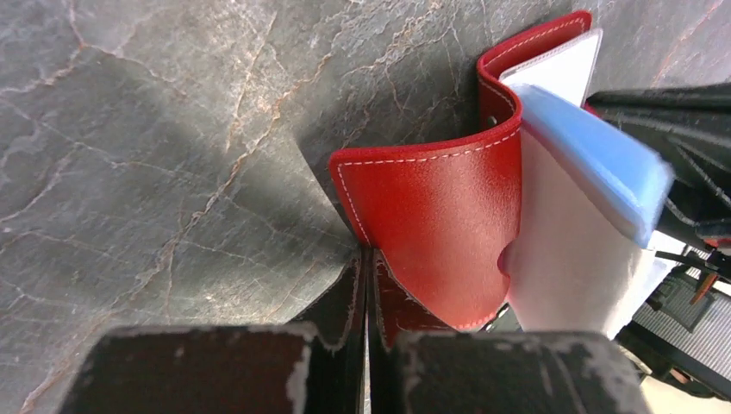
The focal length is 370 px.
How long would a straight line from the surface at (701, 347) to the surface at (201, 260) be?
4164 mm
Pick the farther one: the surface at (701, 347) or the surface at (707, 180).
the surface at (701, 347)
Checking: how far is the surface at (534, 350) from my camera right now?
32 mm
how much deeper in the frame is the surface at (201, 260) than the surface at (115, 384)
79 mm
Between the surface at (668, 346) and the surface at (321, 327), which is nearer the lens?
the surface at (321, 327)
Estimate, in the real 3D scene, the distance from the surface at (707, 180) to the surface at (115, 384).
224 mm
